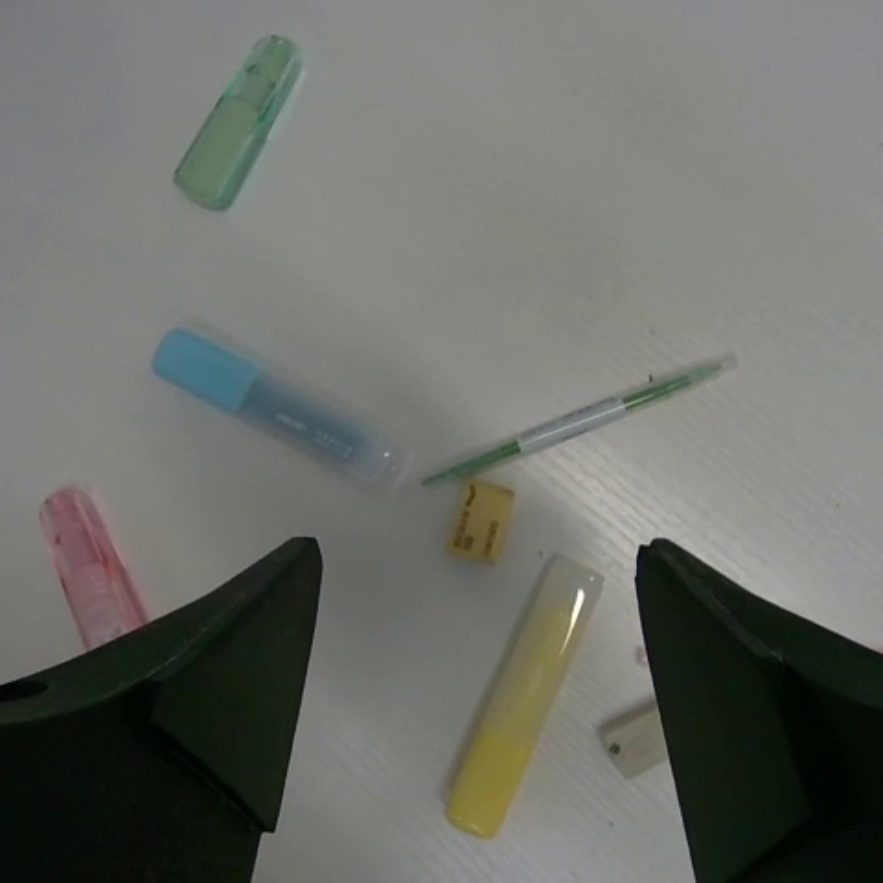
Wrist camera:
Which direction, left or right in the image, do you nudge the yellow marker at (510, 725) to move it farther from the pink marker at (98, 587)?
Right.

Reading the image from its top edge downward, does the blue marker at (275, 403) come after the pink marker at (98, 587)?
No.

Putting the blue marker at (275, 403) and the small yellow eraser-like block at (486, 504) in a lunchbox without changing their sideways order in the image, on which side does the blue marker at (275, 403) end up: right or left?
Left.

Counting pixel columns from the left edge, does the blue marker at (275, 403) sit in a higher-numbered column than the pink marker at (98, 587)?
Yes.

